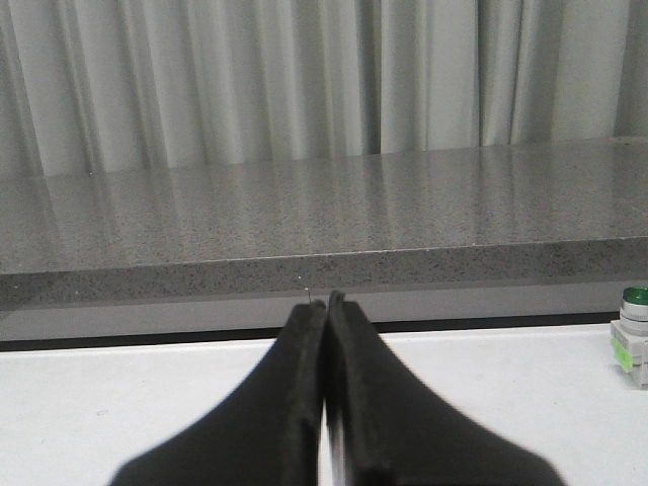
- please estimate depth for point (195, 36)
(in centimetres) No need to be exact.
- Approximately 113 cm
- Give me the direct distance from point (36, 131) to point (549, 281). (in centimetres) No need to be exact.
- Approximately 110 cm
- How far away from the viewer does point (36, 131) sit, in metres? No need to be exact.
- Approximately 1.12 m
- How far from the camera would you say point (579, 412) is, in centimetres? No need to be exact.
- Approximately 40 cm
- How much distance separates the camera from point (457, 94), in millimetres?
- Approximately 1119 mm
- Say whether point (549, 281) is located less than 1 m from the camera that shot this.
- Yes
